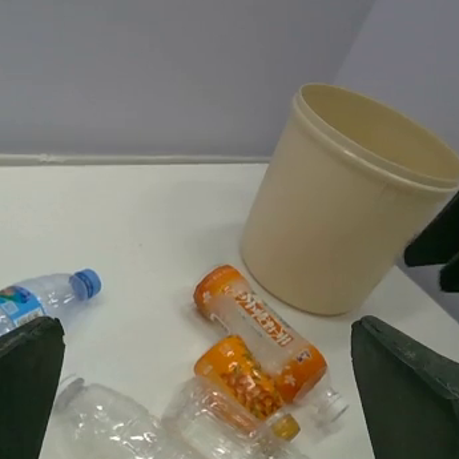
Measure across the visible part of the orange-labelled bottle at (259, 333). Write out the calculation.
Physical span ≈ 21.4 cm
Endpoints: (204, 278), (339, 414)
Apparent span = √((339 − 204)² + (414 − 278)²) = 192 px
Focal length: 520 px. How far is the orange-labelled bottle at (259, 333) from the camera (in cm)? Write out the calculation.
Distance from the camera = focal length × physical span ÷ apparent span = 520 × 21.4 ÷ 192 = 58.0 cm
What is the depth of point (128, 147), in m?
0.890
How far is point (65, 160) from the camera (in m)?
0.811
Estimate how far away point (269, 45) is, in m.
0.905
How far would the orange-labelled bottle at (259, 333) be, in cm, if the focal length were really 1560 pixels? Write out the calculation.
Distance from the camera = focal length × physical span ÷ apparent span = 1560 × 21.4 ÷ 192 = 173.9 cm
